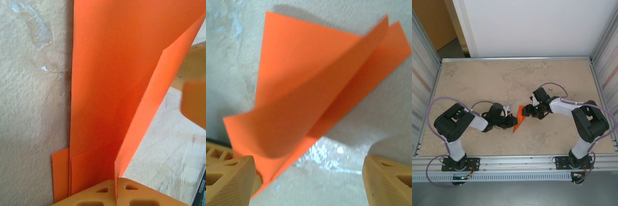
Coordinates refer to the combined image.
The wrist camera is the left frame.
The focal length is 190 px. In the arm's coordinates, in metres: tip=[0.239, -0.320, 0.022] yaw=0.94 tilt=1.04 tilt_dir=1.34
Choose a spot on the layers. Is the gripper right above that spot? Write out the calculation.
Layers: at (101, 74)
Where the gripper would land: (101, 182)
Offset right in the image ~ -0.007 m
Offset up in the image ~ 0.053 m
Image right, in the arm's axes = (cos(yaw), sin(yaw)) = (cos(0.94), sin(0.94)) = (0.590, 0.808)
Image up, in the arm's axes = (-sin(yaw), cos(yaw)) = (-0.808, 0.590)
Move = offset right * image right + offset up * image up = -0.007 * (0.590, 0.808) + 0.053 * (-0.808, 0.590) = (-0.047, 0.026) m
Target = tip + move = (0.239, -0.320) + (-0.047, 0.026) = (0.192, -0.294) m
Distance to move = sqrt((-0.047)**2 + 0.026**2) = 0.054 m
Lined up (within 0.02 m)? 0.054 >= 0.02, so no
